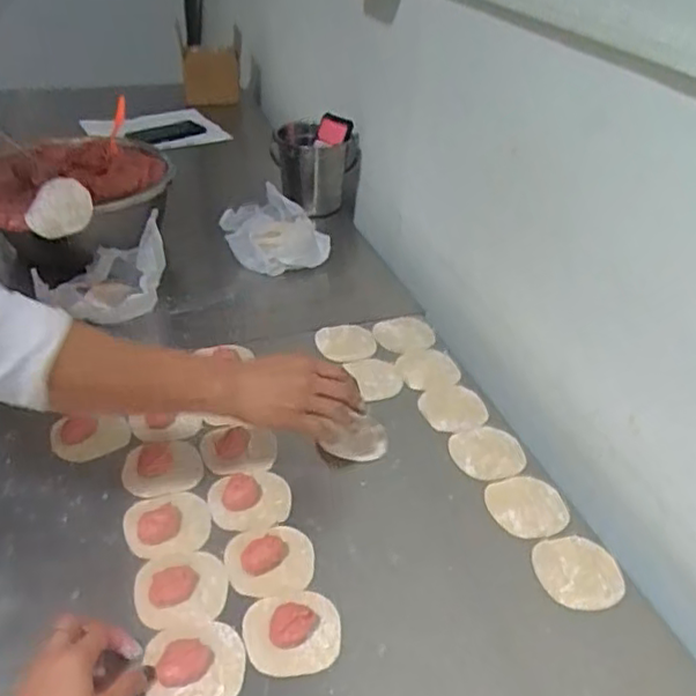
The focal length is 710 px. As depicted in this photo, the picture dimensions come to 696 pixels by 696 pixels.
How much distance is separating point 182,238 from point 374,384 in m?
0.405

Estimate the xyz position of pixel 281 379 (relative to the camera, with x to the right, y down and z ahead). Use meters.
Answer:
(-0.062, 0.030, 0.655)

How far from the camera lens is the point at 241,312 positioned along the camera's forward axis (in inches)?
38.58

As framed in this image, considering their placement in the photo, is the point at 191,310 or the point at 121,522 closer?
the point at 121,522

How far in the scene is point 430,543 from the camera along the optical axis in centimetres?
66.8

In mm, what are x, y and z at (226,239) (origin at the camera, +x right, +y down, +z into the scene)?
(-183, -162, 1058)

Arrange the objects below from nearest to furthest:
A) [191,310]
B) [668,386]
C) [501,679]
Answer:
[501,679] < [668,386] < [191,310]

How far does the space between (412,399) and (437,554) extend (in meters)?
0.224

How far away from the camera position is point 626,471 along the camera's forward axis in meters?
0.702

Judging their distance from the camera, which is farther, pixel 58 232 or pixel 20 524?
pixel 58 232

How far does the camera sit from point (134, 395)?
1.993 ft

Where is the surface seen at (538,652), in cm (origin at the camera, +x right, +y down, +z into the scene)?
(15.7, 25.2, 58.4)

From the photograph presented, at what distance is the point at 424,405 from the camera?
0.836 metres

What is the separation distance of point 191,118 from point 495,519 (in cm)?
126.2

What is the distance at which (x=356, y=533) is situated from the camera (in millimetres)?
672

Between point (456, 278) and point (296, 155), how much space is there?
0.323 metres

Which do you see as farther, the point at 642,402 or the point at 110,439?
the point at 110,439

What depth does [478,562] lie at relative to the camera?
655 mm

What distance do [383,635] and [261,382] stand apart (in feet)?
0.789

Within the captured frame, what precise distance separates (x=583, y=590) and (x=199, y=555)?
0.350 m

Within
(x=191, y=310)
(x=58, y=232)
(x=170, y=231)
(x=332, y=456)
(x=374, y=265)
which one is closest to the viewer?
(x=332, y=456)

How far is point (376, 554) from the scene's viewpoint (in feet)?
2.125

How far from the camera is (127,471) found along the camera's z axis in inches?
28.66
